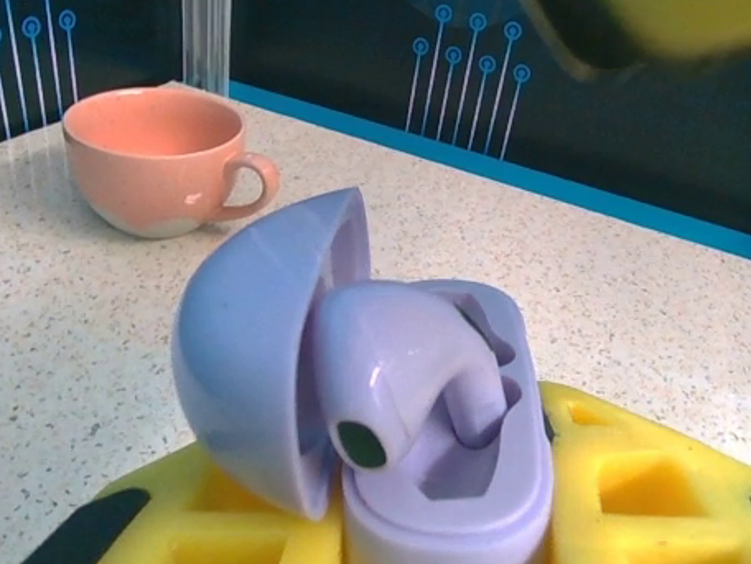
Treating the image as a 2D array with row 0 at the bottom, is the lilac earbud located at (396, 347) in a higher-numbered row than the salmon-pink ceramic cup? no
If the wrist camera were rolled a full turn about its viewing axis before the shot, which side of the salmon-pink ceramic cup would the lilac earbud located at (396, 347) appear on, right or left? right
From the camera's spot, on which side of the salmon-pink ceramic cup should I tell someone to look for the lilac earbud located at (396, 347), right or left? right
